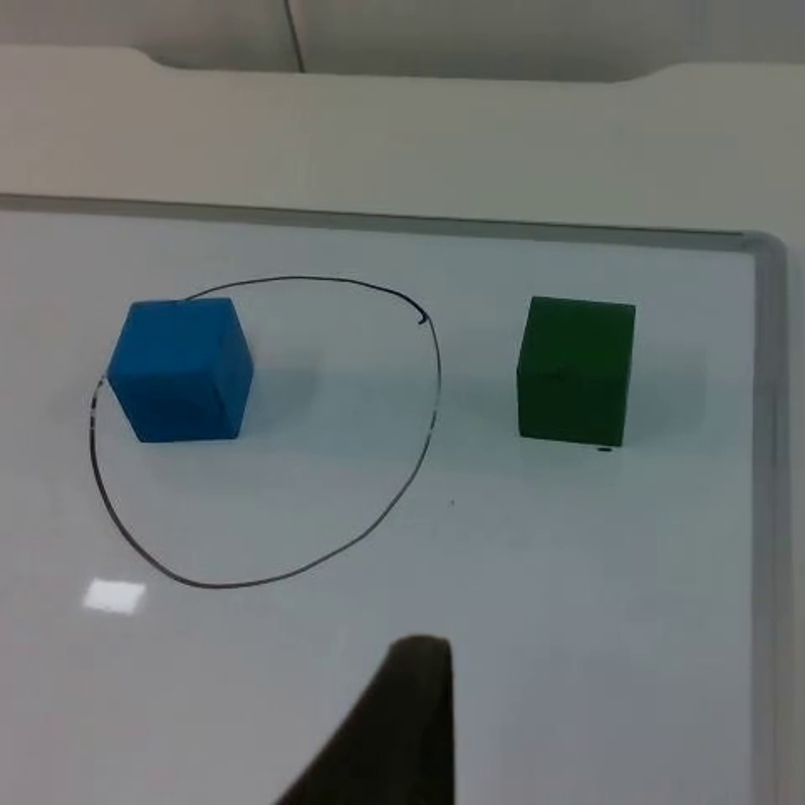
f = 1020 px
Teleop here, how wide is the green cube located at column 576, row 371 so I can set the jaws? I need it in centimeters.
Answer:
I'd say 5.0cm.
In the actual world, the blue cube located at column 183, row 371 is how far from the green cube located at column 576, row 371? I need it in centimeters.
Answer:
Somewhere around 17.8cm.
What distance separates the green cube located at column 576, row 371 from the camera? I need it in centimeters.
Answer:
I'd say 45.1cm.
